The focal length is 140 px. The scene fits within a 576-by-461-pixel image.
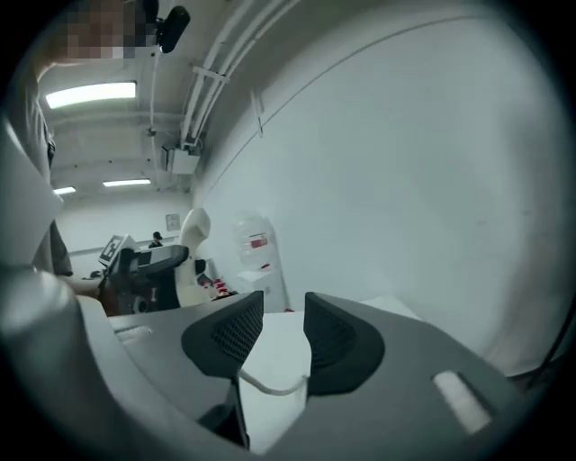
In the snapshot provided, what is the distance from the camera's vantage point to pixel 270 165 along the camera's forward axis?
3.472 feet

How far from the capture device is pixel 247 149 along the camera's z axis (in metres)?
1.290

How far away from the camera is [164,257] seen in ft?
0.477

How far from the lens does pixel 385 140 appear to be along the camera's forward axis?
0.481 metres

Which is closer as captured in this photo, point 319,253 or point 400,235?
point 400,235

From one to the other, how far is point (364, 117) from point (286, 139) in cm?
55.8

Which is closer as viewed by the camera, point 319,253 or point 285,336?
point 285,336

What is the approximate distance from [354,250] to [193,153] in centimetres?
299.0

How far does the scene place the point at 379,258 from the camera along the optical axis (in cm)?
57.9

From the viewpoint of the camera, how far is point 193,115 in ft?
4.641

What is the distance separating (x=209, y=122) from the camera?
204.9cm

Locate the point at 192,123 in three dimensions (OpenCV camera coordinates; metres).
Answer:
(-1.385, -1.523, 1.490)

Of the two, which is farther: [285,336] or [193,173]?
[193,173]

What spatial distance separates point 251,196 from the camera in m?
1.308

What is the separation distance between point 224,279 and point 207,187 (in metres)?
1.834

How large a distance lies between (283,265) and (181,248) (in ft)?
3.190

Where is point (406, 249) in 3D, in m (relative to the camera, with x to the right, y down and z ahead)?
(0.537, 0.103, 0.487)

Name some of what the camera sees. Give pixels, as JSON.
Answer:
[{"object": "handset", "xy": [191, 230]}]
